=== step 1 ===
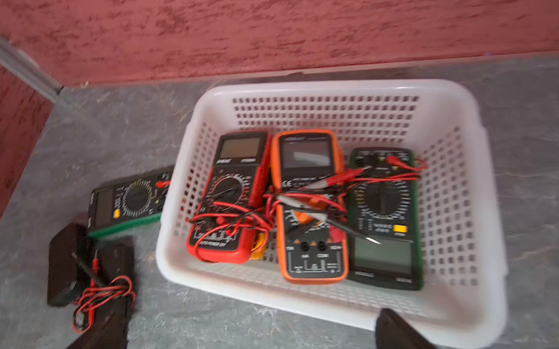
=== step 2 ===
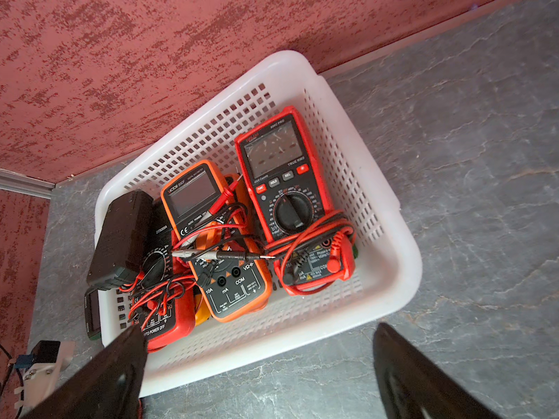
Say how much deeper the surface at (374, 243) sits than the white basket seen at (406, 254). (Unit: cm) 5.3
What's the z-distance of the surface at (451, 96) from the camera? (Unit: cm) 29.3
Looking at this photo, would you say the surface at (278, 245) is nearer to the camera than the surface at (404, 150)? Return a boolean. true
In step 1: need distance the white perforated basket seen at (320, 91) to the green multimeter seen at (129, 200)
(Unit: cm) 35.7
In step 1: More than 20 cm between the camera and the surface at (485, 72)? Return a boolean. true
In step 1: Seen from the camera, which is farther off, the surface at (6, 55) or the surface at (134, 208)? surface at (6, 55)
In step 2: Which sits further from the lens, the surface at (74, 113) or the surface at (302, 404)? surface at (74, 113)
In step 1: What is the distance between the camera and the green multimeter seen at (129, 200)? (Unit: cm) 42.3
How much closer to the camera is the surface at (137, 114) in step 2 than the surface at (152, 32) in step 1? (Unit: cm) 7.2
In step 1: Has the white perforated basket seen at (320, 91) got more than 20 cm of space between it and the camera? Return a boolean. true
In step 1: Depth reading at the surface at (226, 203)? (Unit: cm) 30.1
